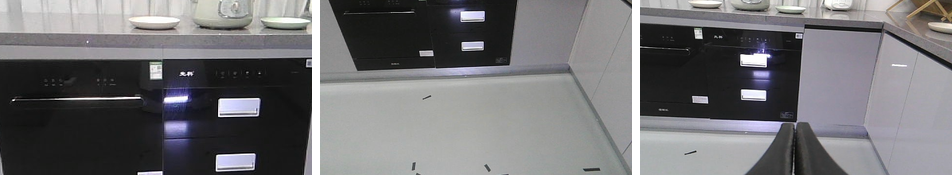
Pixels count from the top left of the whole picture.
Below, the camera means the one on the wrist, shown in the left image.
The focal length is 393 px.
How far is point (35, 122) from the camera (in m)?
1.41
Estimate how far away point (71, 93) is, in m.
1.40
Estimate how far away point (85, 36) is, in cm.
134.3
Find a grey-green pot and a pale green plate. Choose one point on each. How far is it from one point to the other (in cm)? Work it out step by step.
Grey-green pot: pixel (220, 12), depth ≈ 145.7 cm
Pale green plate: pixel (286, 22), depth ≈ 152.4 cm
Gap in the image plane ≈ 25.7 cm
Depth gap = 152.4 - 145.7 = 6.7 cm
Distance = √(gap in the image plane² + depth gap²) = √(25.7² + 6.7²) = 26.6 cm
